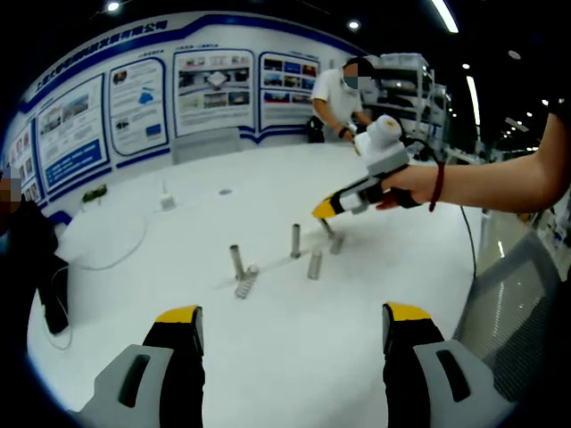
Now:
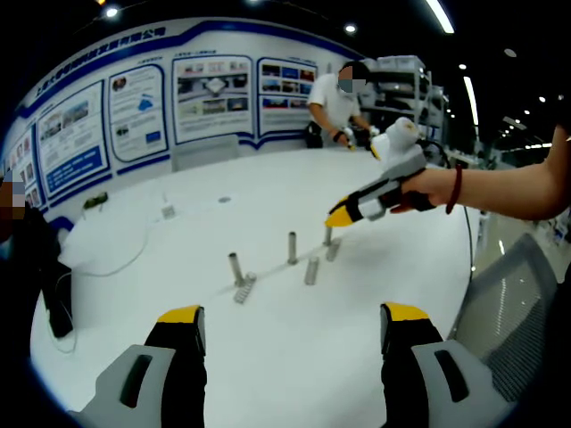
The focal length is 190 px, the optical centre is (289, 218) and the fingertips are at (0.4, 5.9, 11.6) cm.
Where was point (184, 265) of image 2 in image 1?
[183, 257]
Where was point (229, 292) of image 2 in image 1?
[231, 286]
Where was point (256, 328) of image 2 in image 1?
[258, 324]
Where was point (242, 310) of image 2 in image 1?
[244, 304]
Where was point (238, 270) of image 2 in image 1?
[240, 263]
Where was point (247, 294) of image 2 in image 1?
[249, 289]
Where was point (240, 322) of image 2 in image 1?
[242, 316]
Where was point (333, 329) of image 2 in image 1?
[336, 325]
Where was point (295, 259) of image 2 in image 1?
[299, 253]
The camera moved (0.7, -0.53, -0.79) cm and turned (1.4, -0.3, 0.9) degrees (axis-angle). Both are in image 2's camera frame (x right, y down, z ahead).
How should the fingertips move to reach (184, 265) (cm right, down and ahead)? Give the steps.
Match in image 1: (183, 257)
Lens distortion: too large to triangulate
Depth by eye ≈ 29.9 cm
Right of the camera ≈ -19.1 cm
Down from the camera ≈ 8.5 cm
Offset = (right, down, depth) − fingertips = (-19.1, 8.5, 29.9) − (0.4, 5.9, 11.6) = (-19.5, 2.6, 18.3) cm
Would closing now pinch that exact spot? no
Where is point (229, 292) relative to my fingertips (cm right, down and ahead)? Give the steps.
Match in image 1: (231, 286)
Lens distortion: small
With the camera's turn undone = (231, 286) rotated by (-1.4, 0.3, -0.9) degrees = (233, 292)
Disparity in x = 233 − 229 = 4 px, too small to triangulate
Depth by eye ≈ 25.4 cm
Right of the camera ≈ -8.8 cm
Down from the camera ≈ 11.0 cm
Offset = (right, down, depth) − fingertips = (-8.8, 11.0, 25.4) − (0.4, 5.9, 11.6) = (-9.2, 5.1, 13.8) cm
Would closing now pinch that exact spot? no
